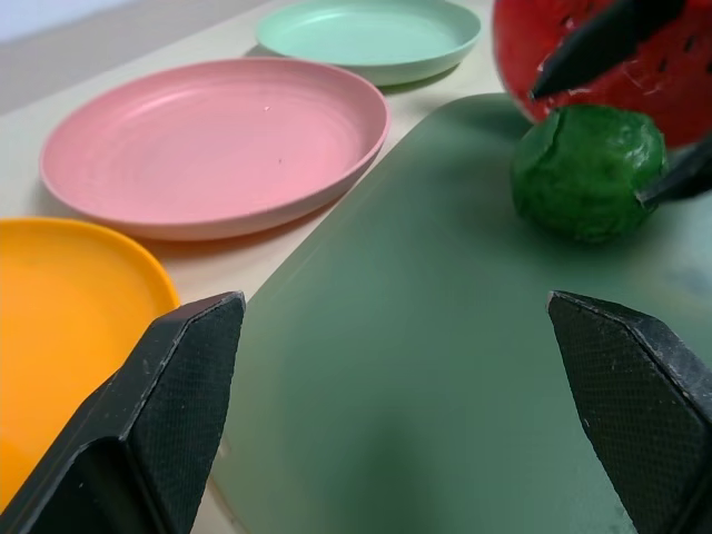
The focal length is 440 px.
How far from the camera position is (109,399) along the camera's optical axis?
6.1 centimetres

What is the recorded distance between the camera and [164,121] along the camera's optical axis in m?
0.307

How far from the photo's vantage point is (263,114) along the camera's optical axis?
30.8 cm

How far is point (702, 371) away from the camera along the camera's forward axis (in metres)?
0.064

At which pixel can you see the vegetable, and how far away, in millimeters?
[580, 174], 167 millimeters

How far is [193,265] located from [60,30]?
1.688 feet

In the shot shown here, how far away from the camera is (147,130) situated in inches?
11.77

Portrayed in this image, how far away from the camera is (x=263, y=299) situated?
0.189 metres

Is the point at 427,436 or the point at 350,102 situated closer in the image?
the point at 427,436

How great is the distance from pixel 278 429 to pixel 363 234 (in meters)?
0.104

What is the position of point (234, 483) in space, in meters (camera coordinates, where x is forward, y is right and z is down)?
(0.135, -0.038, 0.067)

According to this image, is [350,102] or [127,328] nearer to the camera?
[127,328]

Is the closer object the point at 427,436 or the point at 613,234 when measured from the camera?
the point at 427,436

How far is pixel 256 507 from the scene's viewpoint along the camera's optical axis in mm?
130

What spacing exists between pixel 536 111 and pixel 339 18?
28.6 cm

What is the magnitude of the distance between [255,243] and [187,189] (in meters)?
0.064

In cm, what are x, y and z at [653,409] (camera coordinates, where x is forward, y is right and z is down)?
(6.6, 4.5, 2.2)

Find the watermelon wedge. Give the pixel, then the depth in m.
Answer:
[690, 78], 0.205 m

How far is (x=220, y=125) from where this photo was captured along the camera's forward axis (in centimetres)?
30.0
